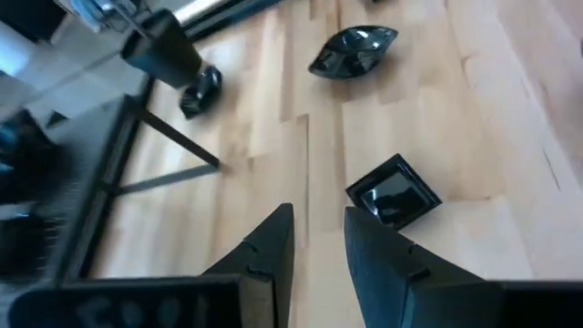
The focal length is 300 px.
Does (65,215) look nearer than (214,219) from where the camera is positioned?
Yes

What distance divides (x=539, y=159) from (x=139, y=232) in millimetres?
475

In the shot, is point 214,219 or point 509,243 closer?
point 509,243

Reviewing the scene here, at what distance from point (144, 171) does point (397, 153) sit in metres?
0.412

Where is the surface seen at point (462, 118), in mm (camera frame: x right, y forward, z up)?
(159, 277, 45)

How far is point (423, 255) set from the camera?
0.069 metres

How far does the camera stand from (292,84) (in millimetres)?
412

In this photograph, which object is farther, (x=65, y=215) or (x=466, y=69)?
(x=466, y=69)

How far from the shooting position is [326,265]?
0.277 metres

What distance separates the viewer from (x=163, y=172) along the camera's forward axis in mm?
466

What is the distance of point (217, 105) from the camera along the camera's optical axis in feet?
1.564

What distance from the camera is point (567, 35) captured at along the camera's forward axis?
26.5cm

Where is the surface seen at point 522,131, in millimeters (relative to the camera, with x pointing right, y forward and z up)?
(194, 247, 30)

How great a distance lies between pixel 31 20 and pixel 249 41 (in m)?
5.625

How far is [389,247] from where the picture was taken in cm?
7.3

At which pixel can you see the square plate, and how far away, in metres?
[393, 191], 0.268 metres

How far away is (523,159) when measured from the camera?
0.782ft

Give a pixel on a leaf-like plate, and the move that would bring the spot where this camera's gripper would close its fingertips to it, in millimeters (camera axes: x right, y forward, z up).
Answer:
(352, 49), offset (60, 242, 159)

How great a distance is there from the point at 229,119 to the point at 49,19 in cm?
575.1
